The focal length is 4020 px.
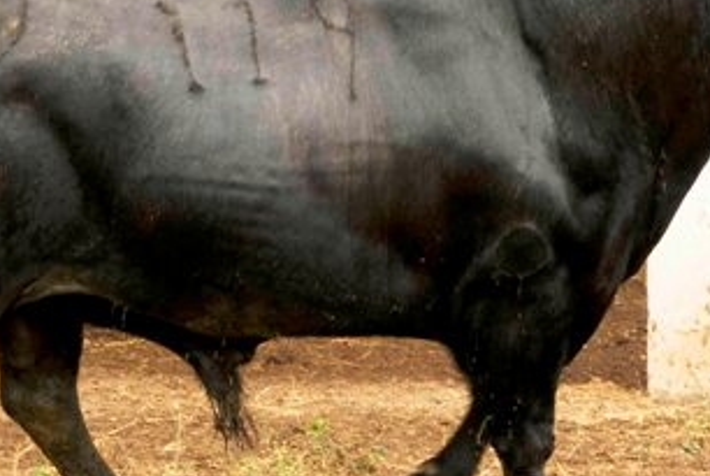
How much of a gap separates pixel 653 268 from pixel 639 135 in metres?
3.21

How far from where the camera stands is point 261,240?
9557mm

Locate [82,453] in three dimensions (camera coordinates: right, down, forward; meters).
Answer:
(-0.69, 0.54, 10.13)

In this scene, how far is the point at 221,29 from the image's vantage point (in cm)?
970

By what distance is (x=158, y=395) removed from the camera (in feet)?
44.0

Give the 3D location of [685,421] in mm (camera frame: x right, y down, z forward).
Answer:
(1040, 577, 12648)

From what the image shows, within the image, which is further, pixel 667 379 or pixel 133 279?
pixel 667 379

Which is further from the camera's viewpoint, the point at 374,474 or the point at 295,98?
the point at 374,474

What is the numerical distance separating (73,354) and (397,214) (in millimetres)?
952

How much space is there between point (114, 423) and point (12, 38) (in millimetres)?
3517

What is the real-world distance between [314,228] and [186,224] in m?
0.31

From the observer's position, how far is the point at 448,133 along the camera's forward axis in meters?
9.66

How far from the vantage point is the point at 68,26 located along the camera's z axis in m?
9.49

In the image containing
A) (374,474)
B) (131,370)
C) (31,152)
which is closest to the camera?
(31,152)

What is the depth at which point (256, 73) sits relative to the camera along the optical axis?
31.6 ft

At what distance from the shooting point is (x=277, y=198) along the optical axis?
954 centimetres

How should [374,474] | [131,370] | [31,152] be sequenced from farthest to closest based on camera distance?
[131,370] → [374,474] → [31,152]

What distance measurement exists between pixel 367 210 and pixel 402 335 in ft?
1.48

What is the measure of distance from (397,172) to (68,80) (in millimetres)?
834

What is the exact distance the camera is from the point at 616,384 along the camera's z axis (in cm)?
1361

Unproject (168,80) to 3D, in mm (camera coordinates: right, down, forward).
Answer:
(-442, -373, 9510)

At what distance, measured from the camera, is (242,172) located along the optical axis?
31.2ft

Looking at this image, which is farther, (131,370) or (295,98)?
(131,370)
